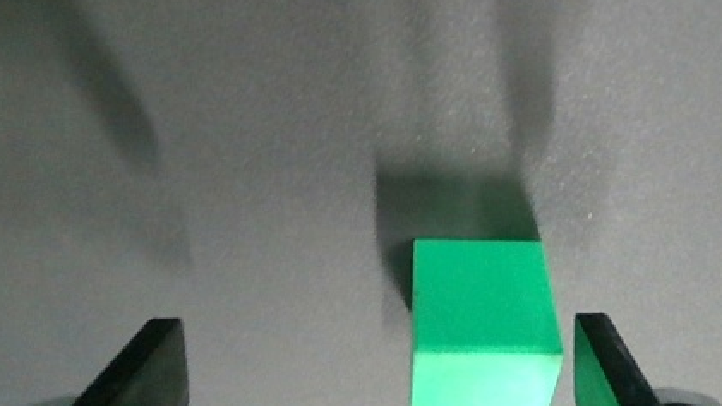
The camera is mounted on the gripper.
does the green cube @ (489, 350) fall within 2 in of gripper tips
yes
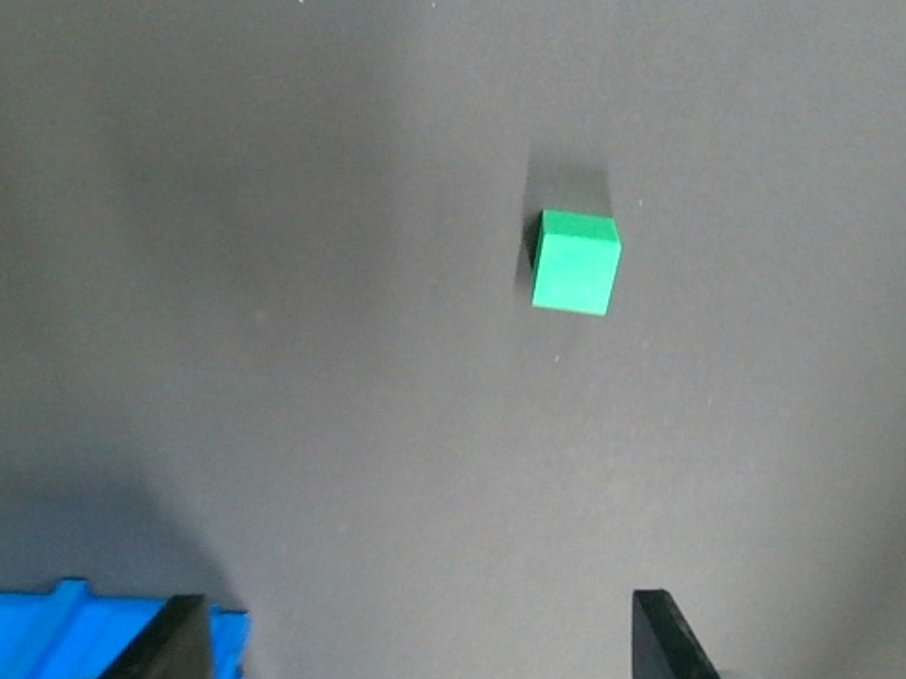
does the green cube fall within 10 in of gripper tips
yes
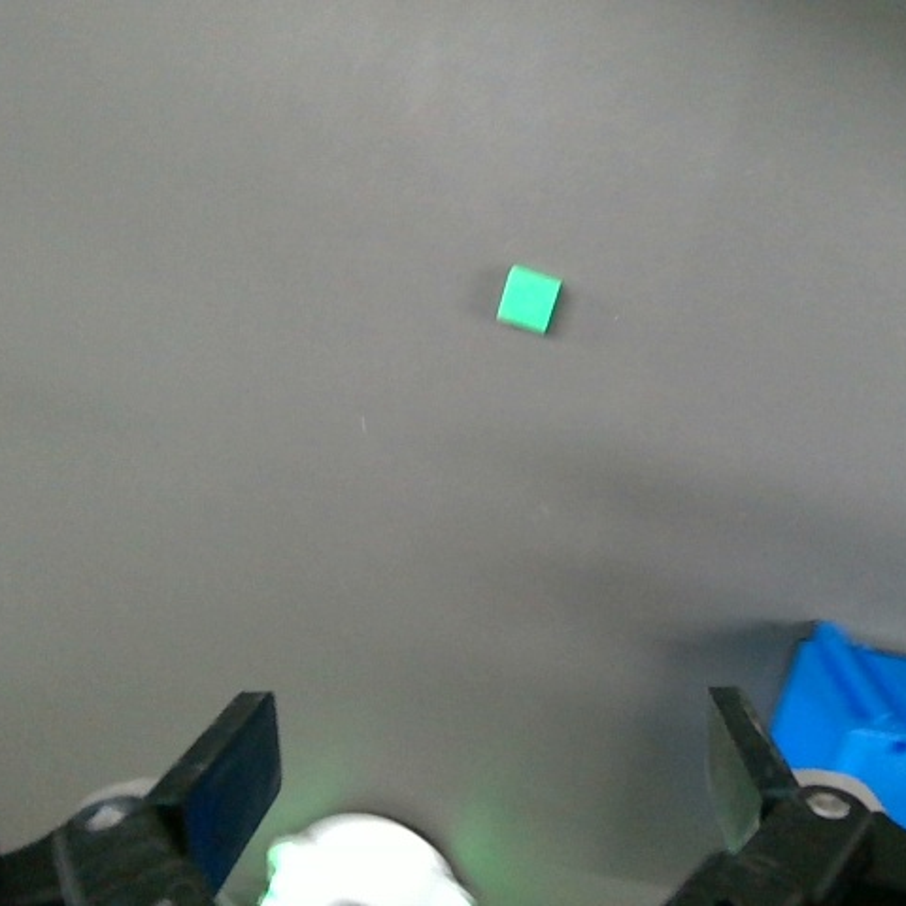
does the green cube fall within 20 in of gripper tips
yes
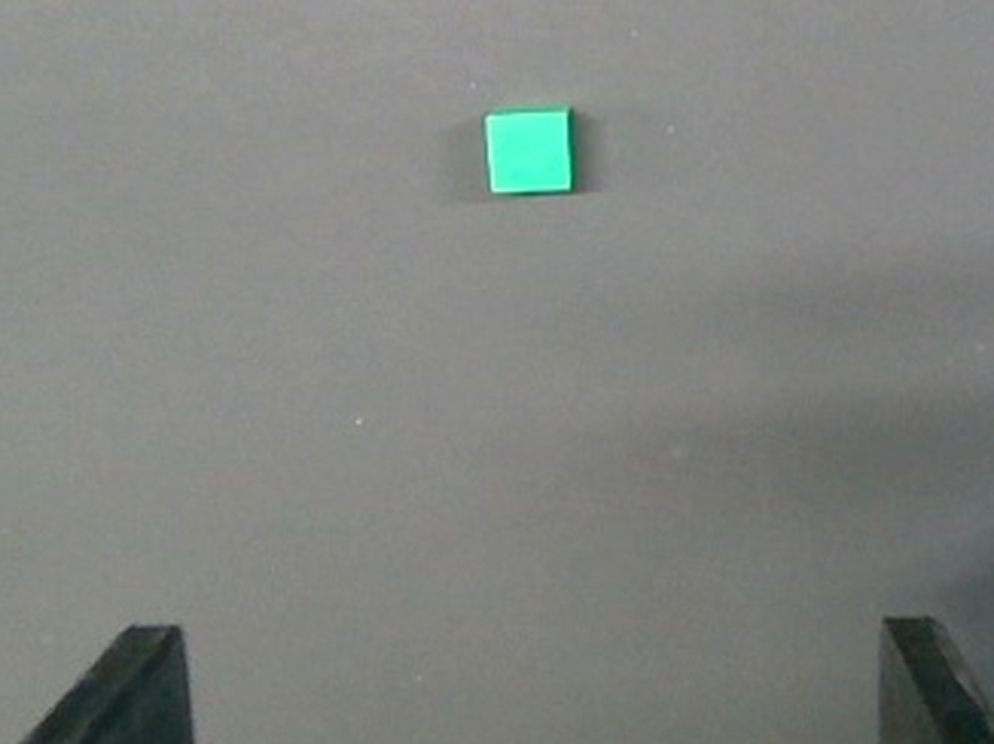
does the green cube fall within 9 in of gripper tips
no
